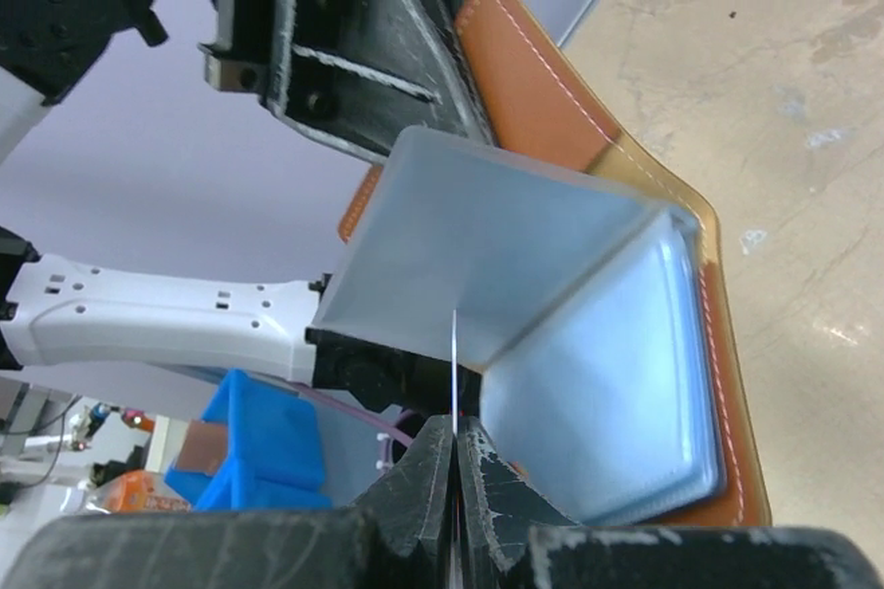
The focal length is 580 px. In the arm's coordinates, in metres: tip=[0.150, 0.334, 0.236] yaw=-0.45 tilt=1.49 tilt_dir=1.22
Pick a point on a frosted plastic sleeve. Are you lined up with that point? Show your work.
Frosted plastic sleeve: at (515, 255)
Going straight down, the gripper lands at: (827, 569)
Error right in the image ≈ 0.033 m, after correcting for the viewing angle (in raw pixels, the point is left of the landing spot)
Error up in the image ≈ 0.031 m
Image right, in the arm's axes = (cos(yaw), sin(yaw)) = (cos(-0.45), sin(-0.45)) = (0.900, -0.435)
Image up, in the arm's axes = (-sin(yaw), cos(yaw)) = (0.435, 0.900)
Move = error right · image right + error up · image up = 0.033 · (0.900, -0.435) + 0.031 · (0.435, 0.900) = (0.043, 0.014) m
Target = tip + move = (0.150, 0.334) + (0.043, 0.014) = (0.193, 0.348) m
Length of the move = √(0.043² + 0.014²) = 0.045 m
Lined up (within 0.02 m)? 0.045 ≥ 0.02, so no
